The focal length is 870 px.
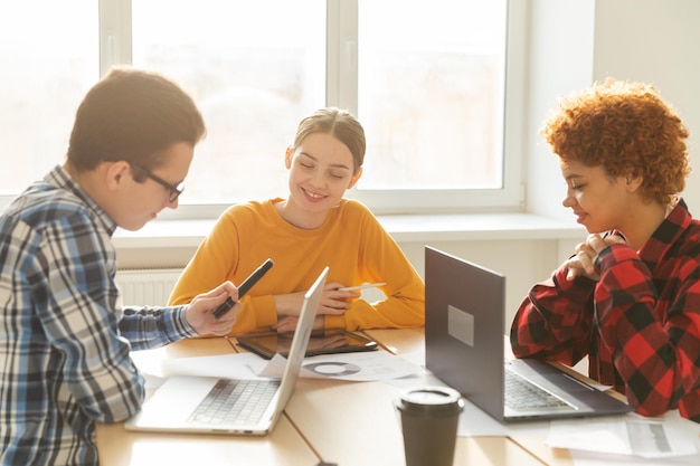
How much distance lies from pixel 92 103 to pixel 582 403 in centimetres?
93

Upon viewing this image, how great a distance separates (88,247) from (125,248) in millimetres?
1797

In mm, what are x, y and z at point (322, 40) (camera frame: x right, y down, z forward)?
(-106, -747, 3381)

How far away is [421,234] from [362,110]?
2.07 feet

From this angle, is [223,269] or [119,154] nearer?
[119,154]

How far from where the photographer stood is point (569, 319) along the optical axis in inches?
71.1

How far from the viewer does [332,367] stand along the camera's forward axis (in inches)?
66.2

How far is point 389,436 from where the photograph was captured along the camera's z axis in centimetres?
131

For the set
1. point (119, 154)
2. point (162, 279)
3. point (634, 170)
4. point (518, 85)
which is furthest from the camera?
point (518, 85)

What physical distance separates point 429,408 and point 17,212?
26.2 inches

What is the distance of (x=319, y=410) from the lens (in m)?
1.43

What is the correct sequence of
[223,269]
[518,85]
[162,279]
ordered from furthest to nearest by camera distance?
[518,85]
[162,279]
[223,269]

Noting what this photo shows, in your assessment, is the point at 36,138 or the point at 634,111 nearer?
the point at 634,111

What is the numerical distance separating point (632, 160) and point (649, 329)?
0.37m

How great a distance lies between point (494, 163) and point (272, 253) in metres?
1.74

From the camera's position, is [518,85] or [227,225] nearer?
[227,225]

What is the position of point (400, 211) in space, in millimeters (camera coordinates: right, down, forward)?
(206, -86, 3520)

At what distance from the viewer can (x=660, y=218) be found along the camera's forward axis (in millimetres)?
1758

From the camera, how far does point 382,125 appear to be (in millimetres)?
3479

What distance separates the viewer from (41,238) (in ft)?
4.07

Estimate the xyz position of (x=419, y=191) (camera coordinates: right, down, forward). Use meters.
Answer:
(0.28, -0.17, 3.53)

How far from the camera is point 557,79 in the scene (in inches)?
133

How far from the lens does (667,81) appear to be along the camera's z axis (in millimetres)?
3246
